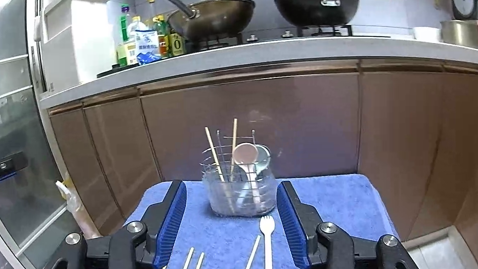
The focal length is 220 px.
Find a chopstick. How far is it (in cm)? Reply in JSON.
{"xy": [221, 180], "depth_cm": 42.9}
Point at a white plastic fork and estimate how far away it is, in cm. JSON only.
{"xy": [266, 222], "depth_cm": 39.5}
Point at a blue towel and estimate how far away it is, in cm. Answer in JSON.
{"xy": [347, 201], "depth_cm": 40.4}
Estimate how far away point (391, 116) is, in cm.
43.7
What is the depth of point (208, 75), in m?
0.491
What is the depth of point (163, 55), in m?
0.829
